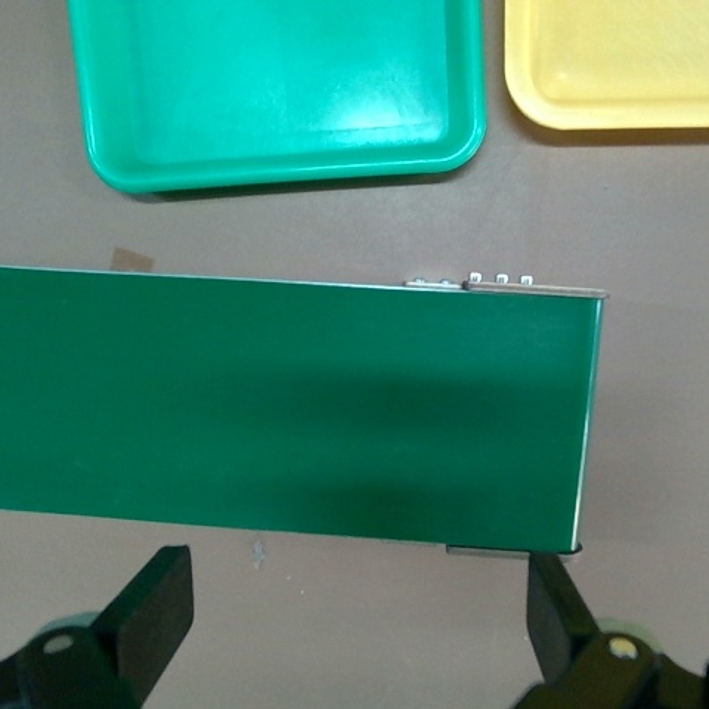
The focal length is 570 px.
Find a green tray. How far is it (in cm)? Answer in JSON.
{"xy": [281, 89], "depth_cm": 37.0}
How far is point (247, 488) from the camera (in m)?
0.336
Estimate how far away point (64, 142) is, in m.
0.385
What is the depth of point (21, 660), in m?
0.102
